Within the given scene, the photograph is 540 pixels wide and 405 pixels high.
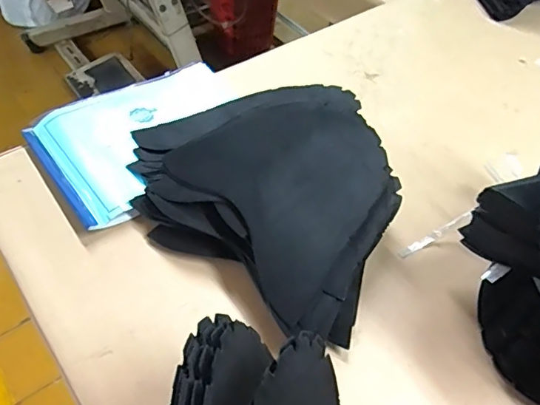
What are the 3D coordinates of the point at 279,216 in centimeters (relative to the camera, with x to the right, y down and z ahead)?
(1.1, 1.5, 53.1)

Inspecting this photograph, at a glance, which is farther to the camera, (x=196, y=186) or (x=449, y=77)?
(x=449, y=77)

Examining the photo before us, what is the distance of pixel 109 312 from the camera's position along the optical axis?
1.721ft

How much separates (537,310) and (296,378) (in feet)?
0.881

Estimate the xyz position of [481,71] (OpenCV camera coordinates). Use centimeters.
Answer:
(36.1, -22.5, 82.5)

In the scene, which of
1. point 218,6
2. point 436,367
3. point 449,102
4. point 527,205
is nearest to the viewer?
point 527,205

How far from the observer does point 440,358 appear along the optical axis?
0.514m

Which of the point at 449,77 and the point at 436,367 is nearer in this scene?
the point at 436,367

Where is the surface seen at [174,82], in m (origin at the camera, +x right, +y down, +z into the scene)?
(-0.148, -0.187, 0.750)

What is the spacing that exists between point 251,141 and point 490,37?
0.581 m

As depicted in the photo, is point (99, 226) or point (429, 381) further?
point (99, 226)

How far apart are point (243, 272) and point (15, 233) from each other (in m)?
0.285

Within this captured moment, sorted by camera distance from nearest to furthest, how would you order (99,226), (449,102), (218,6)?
(99,226) < (449,102) < (218,6)

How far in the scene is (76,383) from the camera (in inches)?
18.95

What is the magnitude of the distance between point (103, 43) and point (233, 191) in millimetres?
1705

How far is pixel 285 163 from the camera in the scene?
55.7 centimetres

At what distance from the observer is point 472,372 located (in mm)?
505

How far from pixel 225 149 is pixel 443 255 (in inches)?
11.62

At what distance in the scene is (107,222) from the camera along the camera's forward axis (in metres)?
0.584

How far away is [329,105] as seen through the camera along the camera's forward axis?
1.971ft

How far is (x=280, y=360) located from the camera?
1.029 ft

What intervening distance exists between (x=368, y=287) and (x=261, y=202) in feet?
0.516

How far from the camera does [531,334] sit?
463 mm
